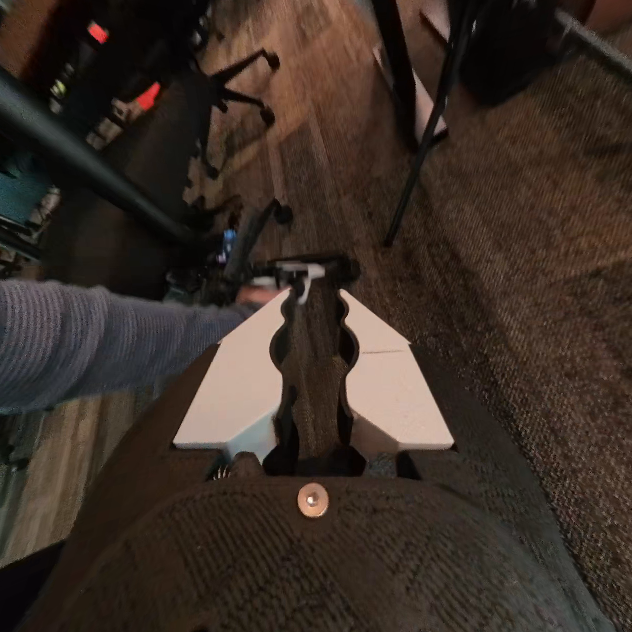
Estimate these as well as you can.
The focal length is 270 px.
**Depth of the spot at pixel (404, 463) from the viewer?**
6.3 cm

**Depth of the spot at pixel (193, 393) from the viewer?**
7.7 cm

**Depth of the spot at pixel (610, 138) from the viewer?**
53.2 cm

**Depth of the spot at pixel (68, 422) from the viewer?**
151.9 cm

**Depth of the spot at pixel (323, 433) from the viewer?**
67.9 cm

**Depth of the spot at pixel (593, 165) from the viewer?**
53.3 cm

